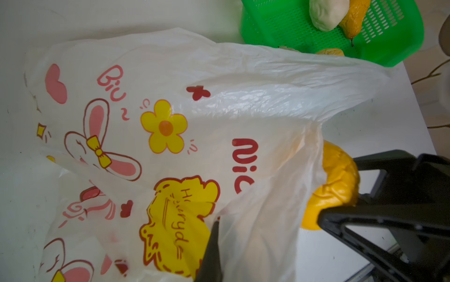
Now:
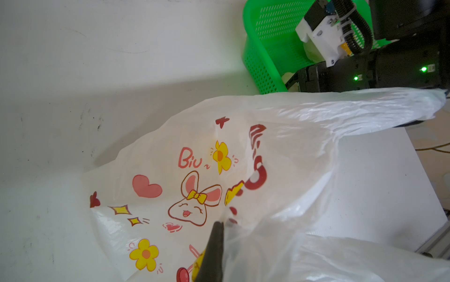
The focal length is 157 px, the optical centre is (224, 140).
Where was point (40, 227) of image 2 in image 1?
[41, 216]
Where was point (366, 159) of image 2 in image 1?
[372, 139]
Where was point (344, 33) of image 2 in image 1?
moved
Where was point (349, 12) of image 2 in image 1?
moved
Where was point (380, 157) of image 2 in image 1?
[387, 135]
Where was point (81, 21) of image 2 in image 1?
out of view
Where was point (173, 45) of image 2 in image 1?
[159, 20]
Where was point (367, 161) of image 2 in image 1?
[373, 140]
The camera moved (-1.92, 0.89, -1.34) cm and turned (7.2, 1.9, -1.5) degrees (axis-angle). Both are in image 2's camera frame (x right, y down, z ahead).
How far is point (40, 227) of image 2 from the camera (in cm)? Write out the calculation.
In image 1: (41, 216)
Lens distortion: small, but non-square pixels can throw off triangulation
Estimated depth ≈ 21.3 cm
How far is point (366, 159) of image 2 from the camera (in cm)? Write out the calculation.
In image 1: (372, 139)
Lens distortion: small
Corrected for the turn = (372, 139) rotated by (-7.2, -1.9, 1.5) degrees = (363, 162)
Shift in x = 363 - 366 = -3 px, too small to triangulate
Estimated depth ≈ 40.2 cm
